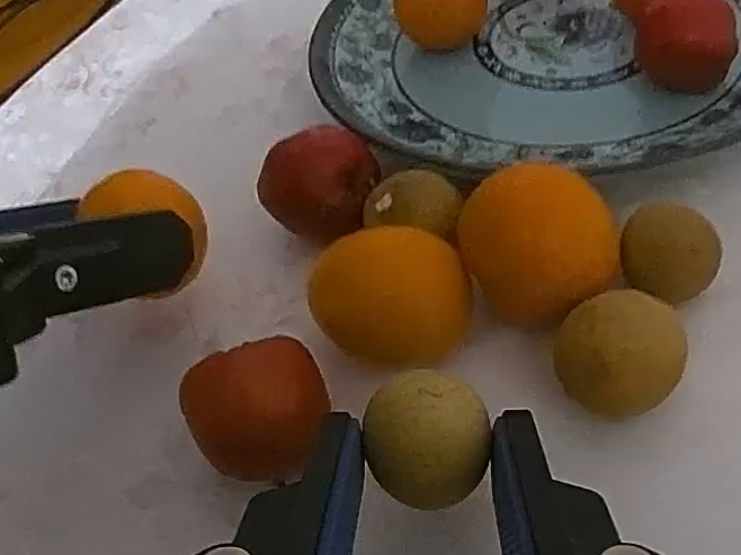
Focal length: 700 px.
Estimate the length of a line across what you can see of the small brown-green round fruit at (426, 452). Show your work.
Physical size ≈ 2.5 cm
Opposite edges: (426, 369), (426, 511)
Size in the image = 511 − 369 = 142 px
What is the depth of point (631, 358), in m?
0.126
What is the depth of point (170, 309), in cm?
18.9
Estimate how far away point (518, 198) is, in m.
0.144
